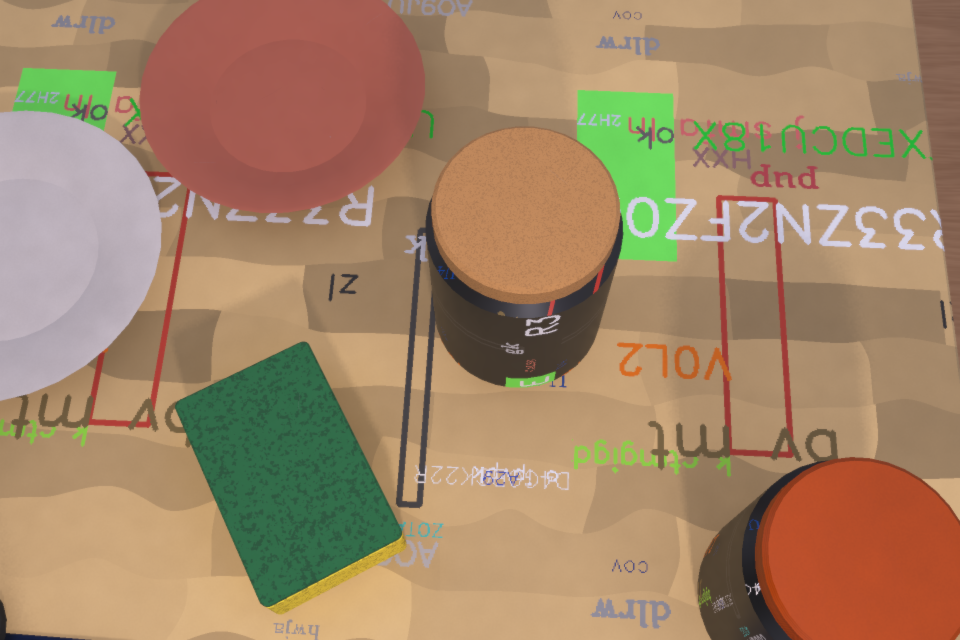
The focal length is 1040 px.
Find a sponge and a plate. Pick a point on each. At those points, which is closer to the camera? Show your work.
Sponge: pixel (289, 478), depth ≈ 48.9 cm
Plate: pixel (281, 99), depth ≈ 60.8 cm
Comparison: 48.9 < 60.8
Closer: sponge
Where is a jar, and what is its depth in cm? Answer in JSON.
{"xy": [522, 254], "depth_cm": 43.9}
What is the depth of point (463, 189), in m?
0.451
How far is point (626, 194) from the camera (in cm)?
58.9
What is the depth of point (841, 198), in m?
0.587
